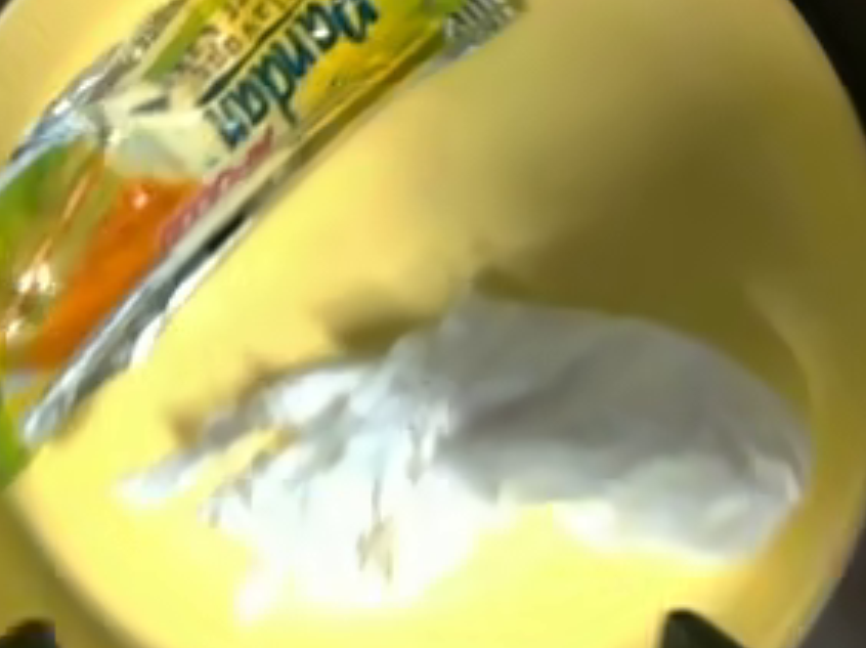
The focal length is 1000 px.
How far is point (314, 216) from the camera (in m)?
0.20
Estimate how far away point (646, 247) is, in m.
0.18
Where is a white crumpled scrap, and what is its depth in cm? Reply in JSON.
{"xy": [505, 456], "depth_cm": 17.6}
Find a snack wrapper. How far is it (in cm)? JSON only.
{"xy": [185, 130], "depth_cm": 19.6}
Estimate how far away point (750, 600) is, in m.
0.16
